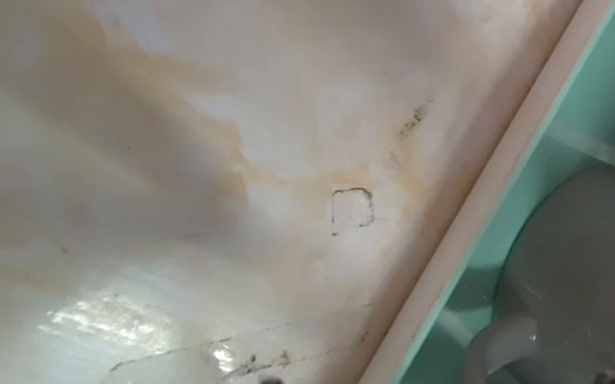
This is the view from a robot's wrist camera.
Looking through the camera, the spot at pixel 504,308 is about 16.5 centimeters away.
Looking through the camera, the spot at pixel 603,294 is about 13.7 centimeters away.
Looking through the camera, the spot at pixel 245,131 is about 11.5 centimeters away.
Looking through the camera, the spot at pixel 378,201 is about 13.7 centimeters away.
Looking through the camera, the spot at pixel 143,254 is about 11.8 centimeters away.
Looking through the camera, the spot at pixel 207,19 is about 10.3 centimeters away.
